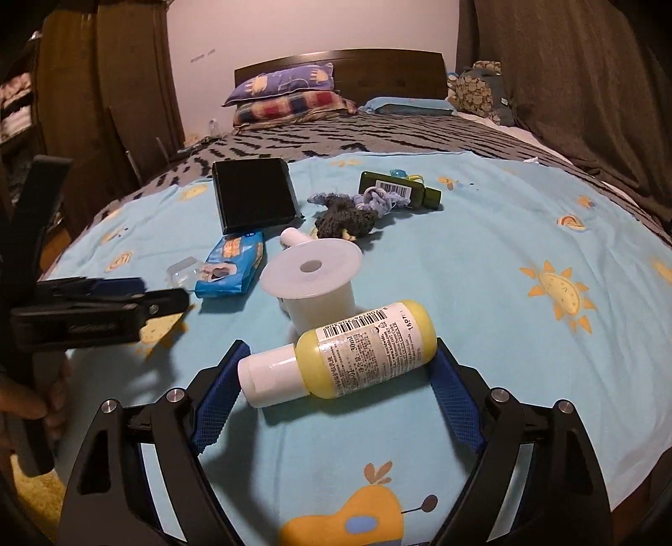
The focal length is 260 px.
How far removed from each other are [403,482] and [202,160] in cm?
100.6

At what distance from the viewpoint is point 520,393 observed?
0.290 ft

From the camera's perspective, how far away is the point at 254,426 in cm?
9.9

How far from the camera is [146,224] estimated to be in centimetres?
34.5

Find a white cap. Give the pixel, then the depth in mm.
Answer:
(274, 376), 94 mm

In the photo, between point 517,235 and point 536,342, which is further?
point 517,235

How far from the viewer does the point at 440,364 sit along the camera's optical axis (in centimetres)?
9.6

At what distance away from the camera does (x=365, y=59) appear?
1.278m

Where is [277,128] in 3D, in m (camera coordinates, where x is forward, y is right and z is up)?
(1.210, -0.311, 0.800)

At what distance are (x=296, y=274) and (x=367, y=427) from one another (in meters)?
0.075

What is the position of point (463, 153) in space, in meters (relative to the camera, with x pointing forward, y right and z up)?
(0.420, 0.251, 0.242)

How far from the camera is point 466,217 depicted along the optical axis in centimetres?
21.9

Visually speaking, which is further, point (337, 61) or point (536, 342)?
point (337, 61)

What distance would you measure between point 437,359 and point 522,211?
0.226 metres

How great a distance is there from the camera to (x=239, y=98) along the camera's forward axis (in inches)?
45.60

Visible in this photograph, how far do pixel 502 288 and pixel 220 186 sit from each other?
240 mm

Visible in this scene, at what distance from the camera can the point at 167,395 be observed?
0.068 metres
